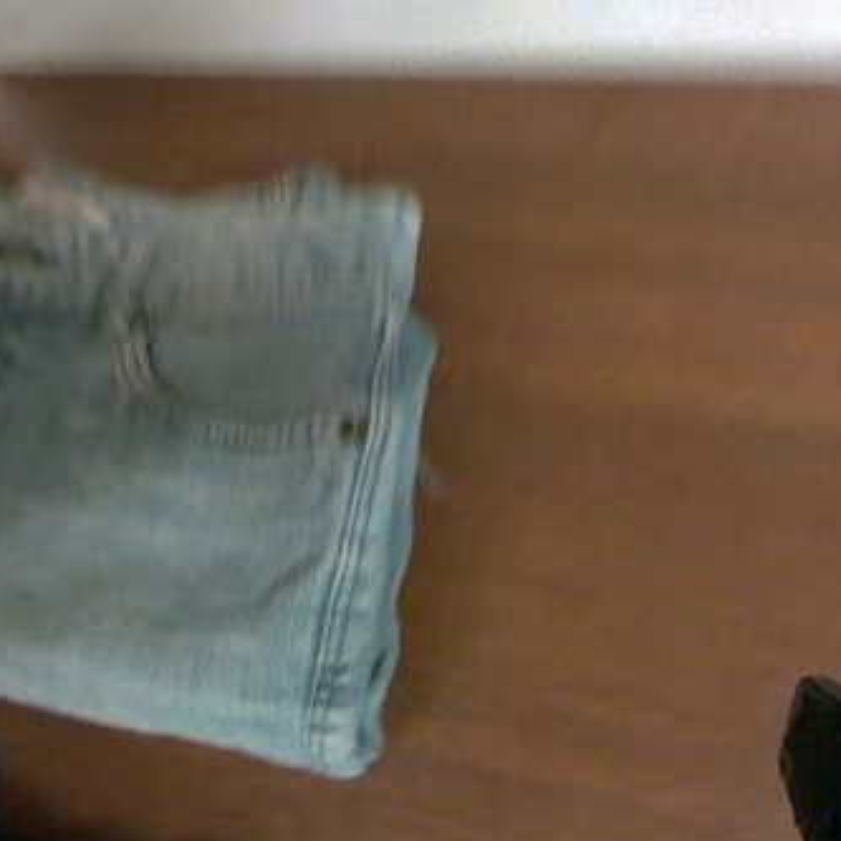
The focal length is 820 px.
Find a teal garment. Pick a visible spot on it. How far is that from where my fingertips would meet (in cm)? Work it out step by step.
Where the fingertips would meet: pixel (385, 727), depth ≈ 9.5 cm
Teal garment: pixel (97, 534), depth ≈ 29.3 cm
Ahead = object depth - fingertip depth = 29.3 - 9.5 = 19.8 cm
Right of the fingertips ≈ -10.5 cm
Down from the fingertips ≈ 0.1 cm
Straight-line distance = sqrt(ahead^2 + right^2 + down^2) = sqrt(19.8^2 + (-10.5)^2 + 0.1^2) = 22.4 cm
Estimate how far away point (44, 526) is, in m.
0.30
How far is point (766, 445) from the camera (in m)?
0.28
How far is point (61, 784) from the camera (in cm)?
30.0
